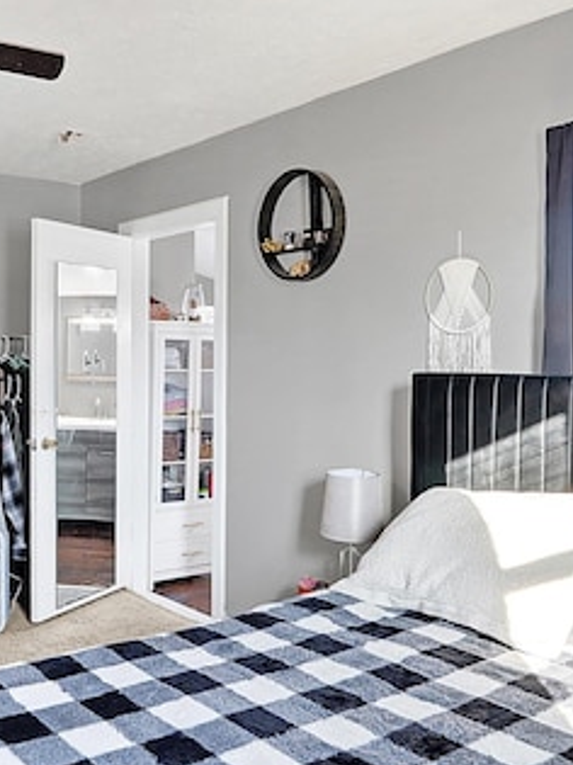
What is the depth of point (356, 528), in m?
2.975
